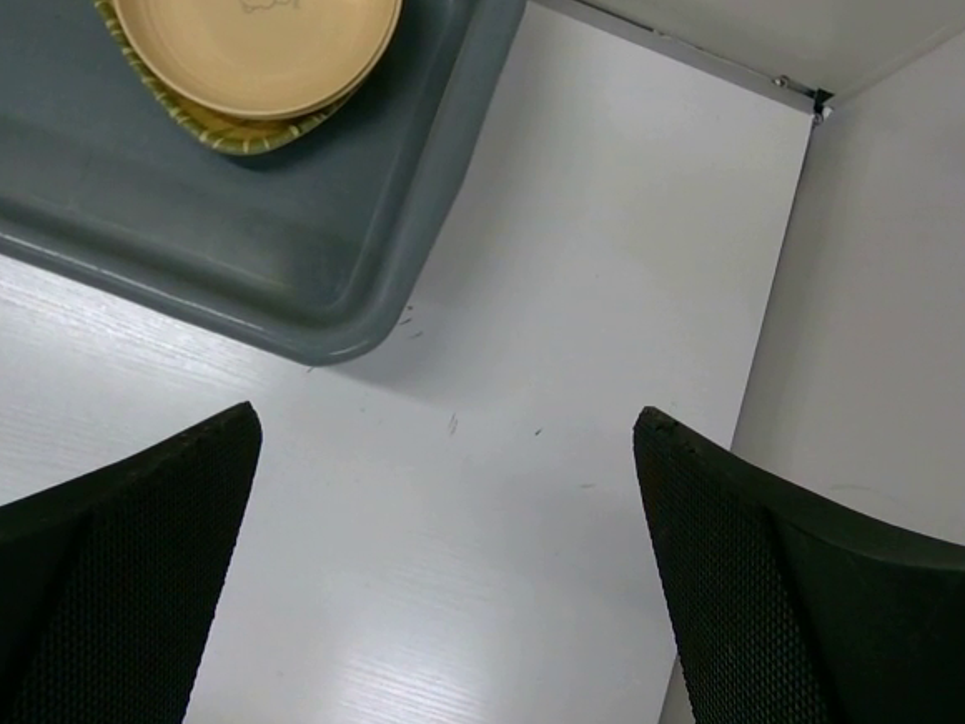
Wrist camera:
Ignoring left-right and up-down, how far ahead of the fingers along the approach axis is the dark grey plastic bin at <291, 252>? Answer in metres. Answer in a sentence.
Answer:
For the fingertips to be even with the dark grey plastic bin at <291, 252>, the arm must advance 0.288 m.
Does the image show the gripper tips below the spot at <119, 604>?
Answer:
No.
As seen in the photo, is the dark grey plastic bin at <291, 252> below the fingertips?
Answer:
No.
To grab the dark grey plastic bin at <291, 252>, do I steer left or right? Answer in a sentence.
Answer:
Relative to the end effector, the dark grey plastic bin at <291, 252> falls on the left.
